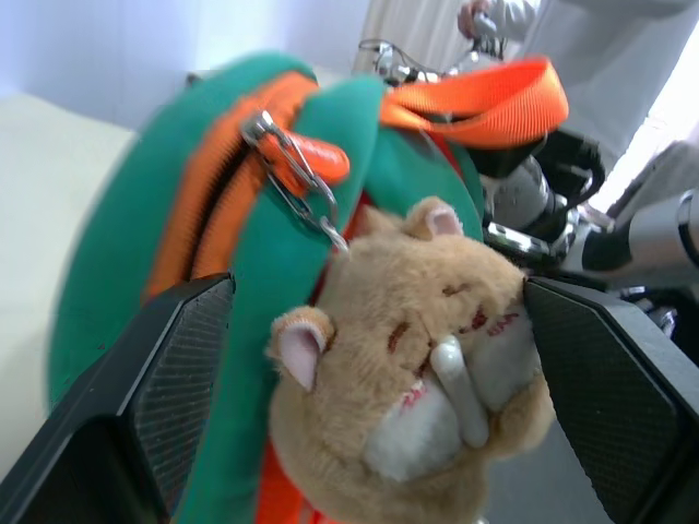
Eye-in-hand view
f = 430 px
(1) From where this photo was taken, how far away is the surface at (382, 201)?
Solution: Looks like 14.4cm.
(2) What's the distance to the surface at (417, 459) from the camera position?
Solution: About 9.4cm.
(3) distance camera the plush toy near (415, 328)
Solution: I'd estimate 9.9cm.
(4) How far does the camera sit from the surface at (211, 278)?
Solution: Somewhere near 9.3cm.
(5) What's the camera depth reading for the surface at (462, 336)?
Solution: About 9.9cm.
(6) Say how far the surface at (435, 295) is from the surface at (211, 278).
Solution: About 5.0cm, straight-line.
